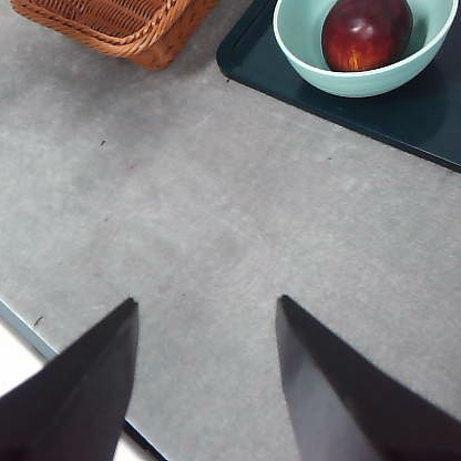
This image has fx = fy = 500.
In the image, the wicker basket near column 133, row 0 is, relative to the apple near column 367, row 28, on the left.
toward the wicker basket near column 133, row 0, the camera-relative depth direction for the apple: farther
